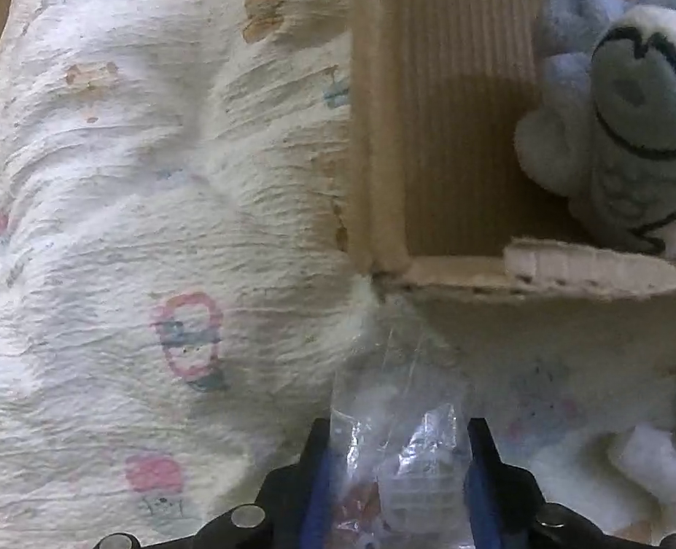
So how far away from us is pixel (651, 518) in this picture in mm? Format: JSON
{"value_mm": 98}
Find the depth of pixel (631, 312). In mm, please. Format: JSON
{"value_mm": 118}
If you stretched a string from pixel (189, 523) straight to pixel (631, 312), how long would it be in mm? Format: JSON
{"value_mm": 151}
